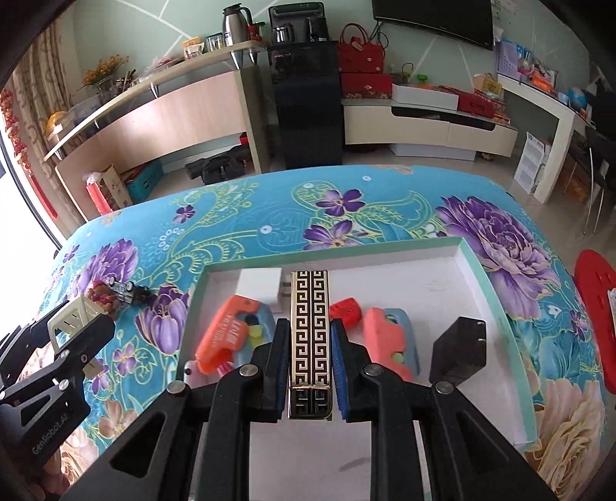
Q1. From where the camera sits, does the black block located at <457, 350> lie nearer than the white charger located at <260, 288>? True or false?
A1. True.

Q2. Would you say the surface at <309, 185> is behind the black-and-gold patterned bar located at <308, 327>, depth-wise, from the camera's view? True or false?
A2. True.

Q3. Judging from the image, how far is the black-and-gold patterned bar located at <308, 327> from the black block located at <457, 350> (mm)? Reply in plain English.
A3. Approximately 105 mm.

Q4. Give me the range from the camera to the surface at <285, 255>. I need it in mm. Reply in plain English.
A4. The depth is 235 mm.

Q5. Is the surface at <143, 177> more distant from the camera than 500 mm? True or false?
A5. True.

